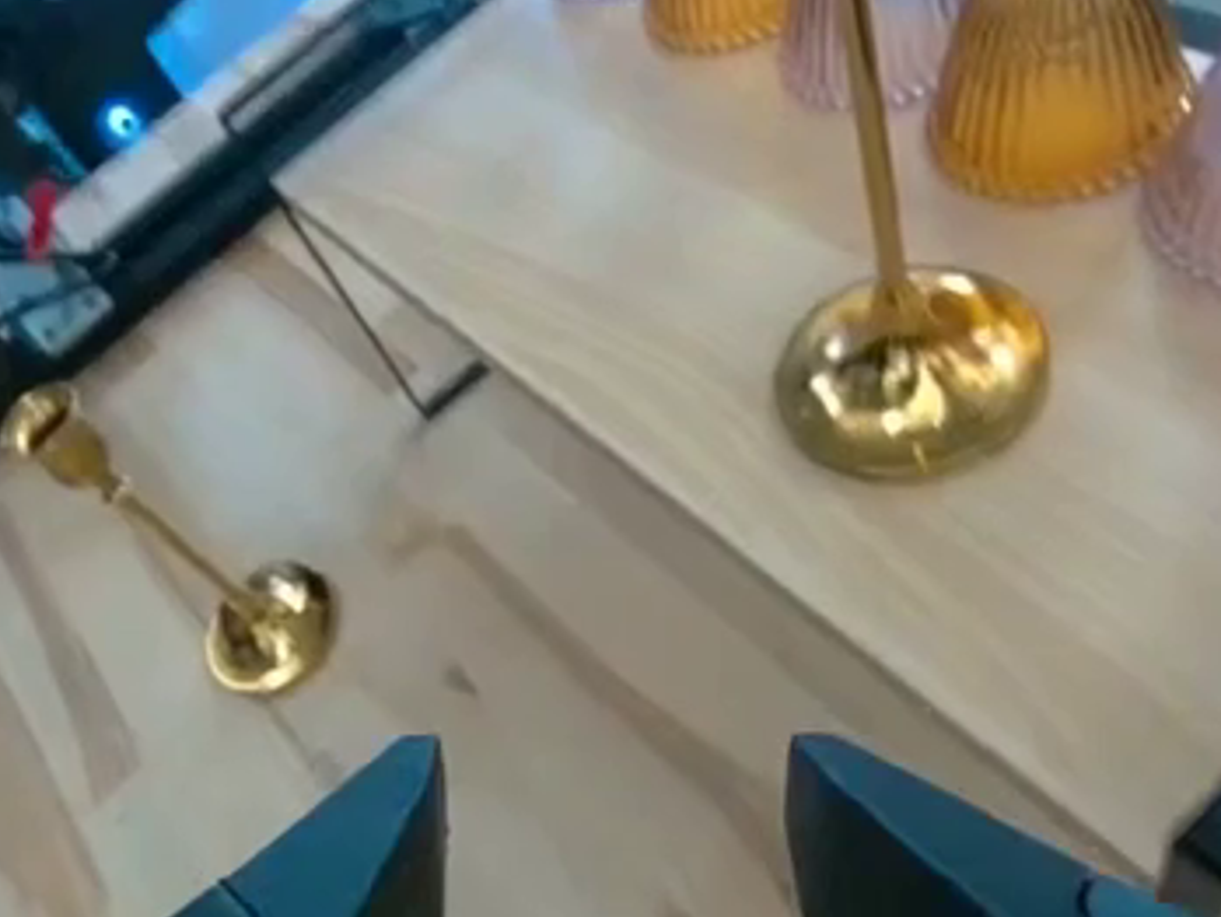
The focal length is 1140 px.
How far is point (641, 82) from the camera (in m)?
0.397
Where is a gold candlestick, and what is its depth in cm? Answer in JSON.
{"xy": [271, 638], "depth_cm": 51.2}
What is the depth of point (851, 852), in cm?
9.0
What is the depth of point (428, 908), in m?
0.092
